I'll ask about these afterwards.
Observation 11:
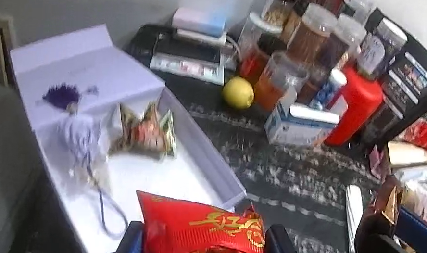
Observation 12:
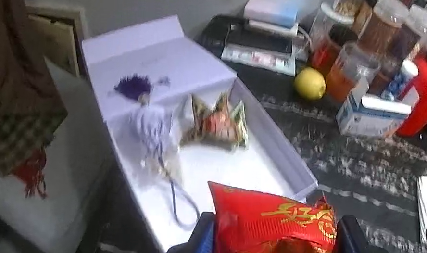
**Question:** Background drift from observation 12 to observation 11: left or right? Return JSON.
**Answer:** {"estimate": "left"}

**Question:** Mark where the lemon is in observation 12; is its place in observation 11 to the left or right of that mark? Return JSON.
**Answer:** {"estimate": "left"}

